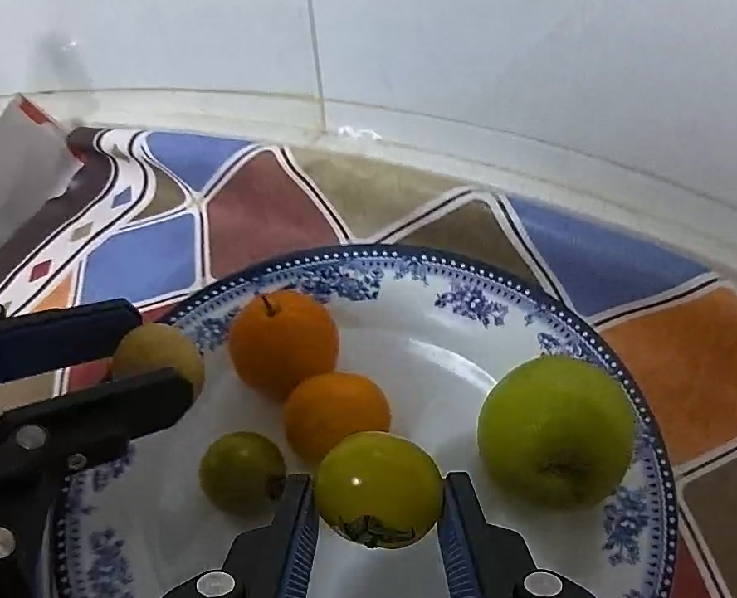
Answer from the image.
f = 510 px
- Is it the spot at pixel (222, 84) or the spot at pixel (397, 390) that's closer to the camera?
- the spot at pixel (397, 390)
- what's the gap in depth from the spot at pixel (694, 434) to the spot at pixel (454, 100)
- 4.4 centimeters
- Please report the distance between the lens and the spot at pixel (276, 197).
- 25.5 centimeters
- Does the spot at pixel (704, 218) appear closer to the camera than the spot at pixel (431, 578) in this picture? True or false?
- false
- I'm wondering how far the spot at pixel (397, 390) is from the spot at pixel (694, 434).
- 12.2 centimeters
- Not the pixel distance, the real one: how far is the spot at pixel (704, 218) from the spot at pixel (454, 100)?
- 12.0 centimeters
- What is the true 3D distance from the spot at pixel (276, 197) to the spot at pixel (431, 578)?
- 19.2 centimeters
